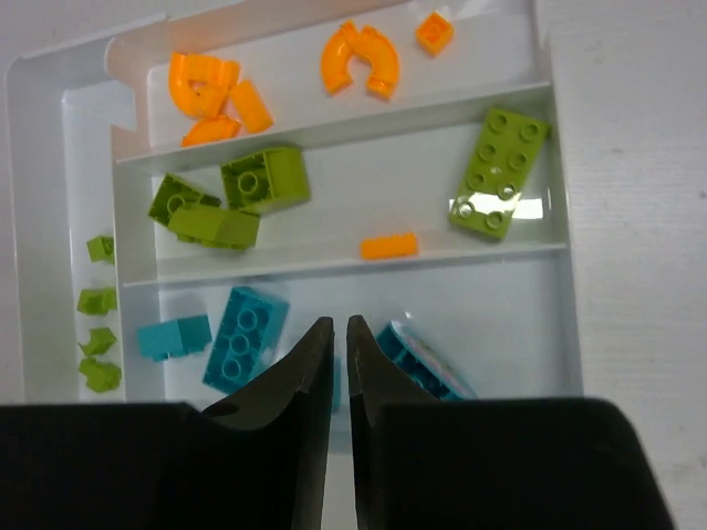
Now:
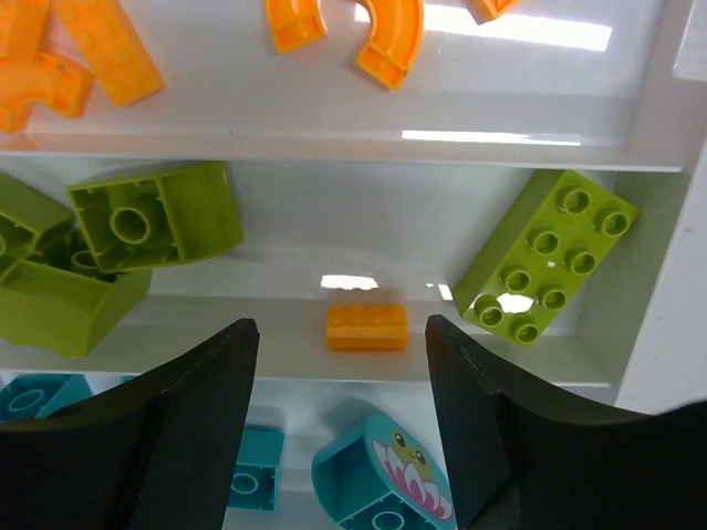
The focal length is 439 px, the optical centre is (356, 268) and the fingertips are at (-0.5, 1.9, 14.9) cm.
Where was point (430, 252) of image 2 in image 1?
[428, 195]
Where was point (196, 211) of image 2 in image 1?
[282, 169]
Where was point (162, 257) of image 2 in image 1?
[261, 197]
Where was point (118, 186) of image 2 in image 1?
[244, 161]
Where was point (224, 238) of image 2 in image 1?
[297, 186]
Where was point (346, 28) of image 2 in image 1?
[362, 76]
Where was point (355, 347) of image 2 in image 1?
[380, 254]
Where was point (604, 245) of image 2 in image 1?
[531, 147]
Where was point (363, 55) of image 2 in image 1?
[369, 81]
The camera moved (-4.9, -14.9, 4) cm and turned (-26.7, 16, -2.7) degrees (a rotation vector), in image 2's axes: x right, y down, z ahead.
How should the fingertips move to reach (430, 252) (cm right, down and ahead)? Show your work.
Match in image 1: (428, 195)
Lens distortion: small
With the camera's turn undone = (428, 195) rotated by (26.7, -16, 2.7) degrees = (314, -50)
Parallax in y = -50 - 252 = -302 px
Pixels from centre = -50 - 268 = -318 px
Depth = (focal length * move down - pixels from centre * move ahead) / parallax = (439 * (-14.9) - (-318) * 4) / (-302) = (-6541.1 - (-1272)) / (-302) = -5269.1 / (-302) = 17.4 cm
Right of the camera = (x - centre x) * depth / focal length = (430 - 356) * 17.4 / 439 = 2.9 cm
Down from the camera = (y - centre y) * depth / focal length = (252 - 268) * 17.4 / 439 = -0.6 cm
Offset = (right, down, depth) - fingertips = (2.9, -0.6, 17.4) - (-0.5, 1.9, 14.9) = (3.4, -2.5, 2.5) cm
Is that point where the fingertips would close? no
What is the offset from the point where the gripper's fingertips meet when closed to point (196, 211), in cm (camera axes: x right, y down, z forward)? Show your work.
Match in image 1: (282, 169)
Lens distortion: small
With the camera's turn undone = (282, 169) rotated by (26.7, -16, 2.7) degrees = (114, -132)
Parallax in y = -132 - 211 = -343 px
Pixels from centre = -132 - 268 = -400 px
Depth = (focal length * move down - pixels from centre * move ahead) / parallax = (439 * (-14.9) - (-400) * 4) / (-343) = (-6541.1 - (-1600)) / (-343) = -4941.1 / (-343) = 14.4 cm
Right of the camera = (x - centre x) * depth / focal length = (196 - 356) * 14.4 / 439 = -5.2 cm
Down from the camera = (y - centre y) * depth / focal length = (211 - 268) * 14.4 / 439 = -1.9 cm
Offset = (right, down, depth) - fingertips = (-5.2, -1.9, 14.4) - (-0.5, 1.9, 14.9) = (-4.7, -3.8, -0.5) cm
Is that point where the fingertips would close? no
